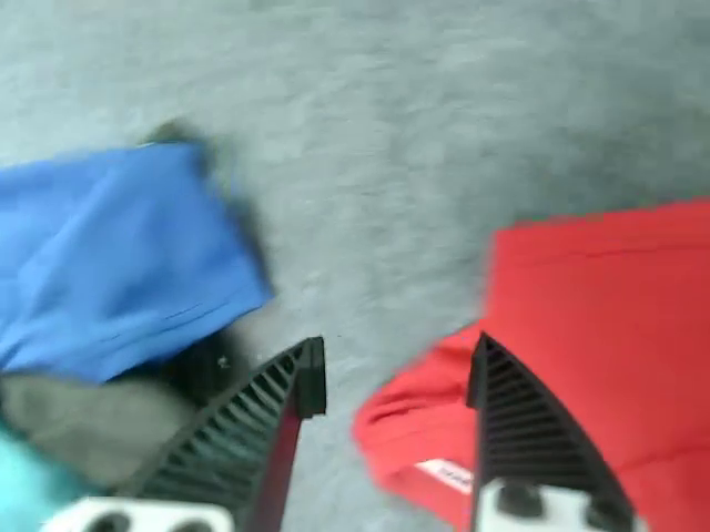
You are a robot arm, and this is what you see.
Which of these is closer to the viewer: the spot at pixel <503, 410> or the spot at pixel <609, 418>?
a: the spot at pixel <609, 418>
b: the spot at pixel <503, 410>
b
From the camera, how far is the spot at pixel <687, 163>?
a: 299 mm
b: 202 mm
b
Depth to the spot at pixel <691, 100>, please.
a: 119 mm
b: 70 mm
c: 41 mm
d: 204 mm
d
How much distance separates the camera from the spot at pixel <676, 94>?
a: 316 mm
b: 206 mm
b
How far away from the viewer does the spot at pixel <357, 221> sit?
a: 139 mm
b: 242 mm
b
